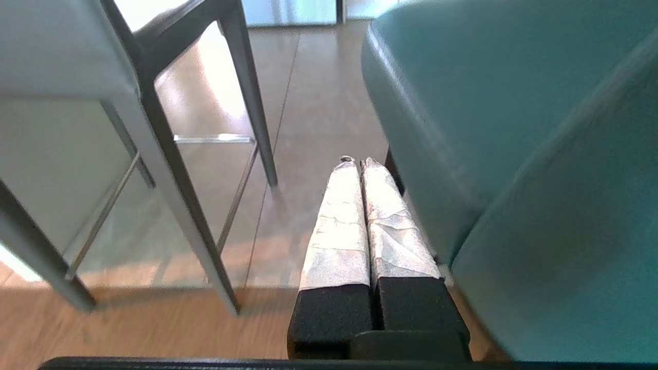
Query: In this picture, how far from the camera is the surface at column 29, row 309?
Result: The camera is 77.4 cm from the surface at column 29, row 309.
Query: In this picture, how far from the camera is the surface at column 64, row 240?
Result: The camera is 89.1 cm from the surface at column 64, row 240.
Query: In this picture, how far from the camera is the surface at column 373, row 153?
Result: The camera is 119.3 cm from the surface at column 373, row 153.
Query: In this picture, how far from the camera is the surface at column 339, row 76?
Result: The camera is 159.1 cm from the surface at column 339, row 76.
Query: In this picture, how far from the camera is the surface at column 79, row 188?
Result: The camera is 94.5 cm from the surface at column 79, row 188.
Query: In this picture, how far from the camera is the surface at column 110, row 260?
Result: The camera is 86.8 cm from the surface at column 110, row 260.
